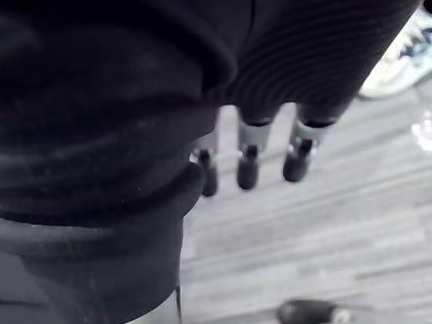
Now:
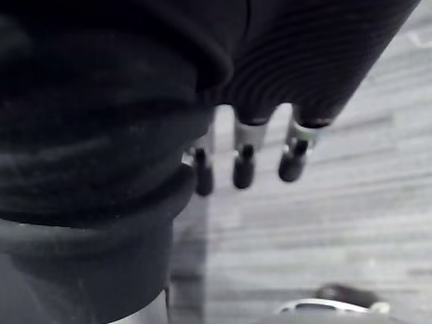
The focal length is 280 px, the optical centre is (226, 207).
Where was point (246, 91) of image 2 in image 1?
on the gripper
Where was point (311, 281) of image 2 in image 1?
[271, 299]
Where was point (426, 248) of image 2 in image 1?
[365, 253]
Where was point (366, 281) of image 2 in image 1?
[320, 291]
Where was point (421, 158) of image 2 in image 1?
[347, 174]
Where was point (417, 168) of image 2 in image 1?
[346, 182]
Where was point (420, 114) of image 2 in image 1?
[340, 136]
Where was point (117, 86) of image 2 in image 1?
on the gripper
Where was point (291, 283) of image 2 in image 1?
[252, 306]
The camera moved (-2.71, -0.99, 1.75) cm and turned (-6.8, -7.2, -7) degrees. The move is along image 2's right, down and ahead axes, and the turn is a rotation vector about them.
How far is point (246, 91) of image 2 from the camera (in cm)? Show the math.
Same point in image 1: it moves with the camera, so can't triangulate
Estimated depth ≈ 8.7 cm
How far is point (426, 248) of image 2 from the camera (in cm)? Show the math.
Same point in image 1: (365, 253)
Lens distortion: small
With the camera's turn undone = (365, 253) rotated by (6.8, 7.2, 7) degrees = (404, 241)
Disparity in x = 404 - 426 = -22 px
Pixels from centre = 404 - 226 = 178 px
Depth = (focal length * move right - pixels from centre * move ahead) / disparity = (280 * (-2.71) - 178 * 1.75) / (-22) = (-758.8 - 311.5) / (-22) = -1070.3 / (-22) = 48.6 cm
